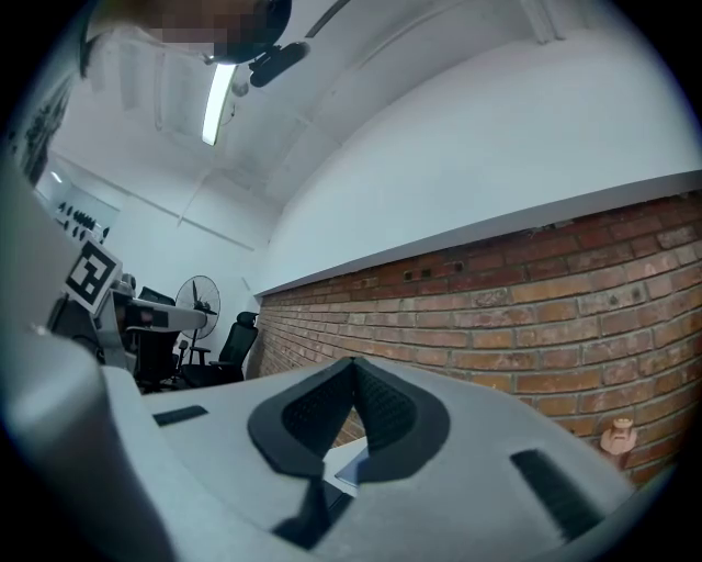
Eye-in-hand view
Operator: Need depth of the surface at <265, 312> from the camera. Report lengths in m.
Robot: 1.94 m
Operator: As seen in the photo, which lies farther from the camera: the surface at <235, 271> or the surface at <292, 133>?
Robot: the surface at <235, 271>
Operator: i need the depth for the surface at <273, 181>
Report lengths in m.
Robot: 2.30 m
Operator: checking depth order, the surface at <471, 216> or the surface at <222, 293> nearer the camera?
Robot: the surface at <471, 216>
